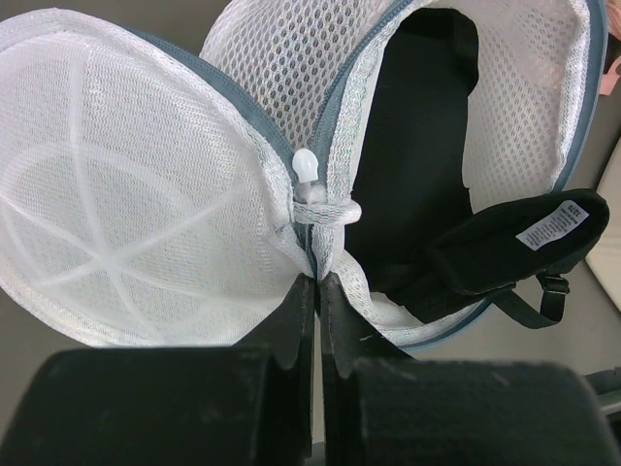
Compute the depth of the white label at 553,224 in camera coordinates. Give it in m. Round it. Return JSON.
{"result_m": 0.19}
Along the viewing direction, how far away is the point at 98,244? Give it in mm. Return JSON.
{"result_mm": 159}
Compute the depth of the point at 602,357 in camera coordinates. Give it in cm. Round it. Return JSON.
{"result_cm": 41}
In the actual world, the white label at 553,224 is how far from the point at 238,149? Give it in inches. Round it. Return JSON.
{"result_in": 6}
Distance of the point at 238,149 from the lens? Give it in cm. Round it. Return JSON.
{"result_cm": 13}
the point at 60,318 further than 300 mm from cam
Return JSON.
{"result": false}
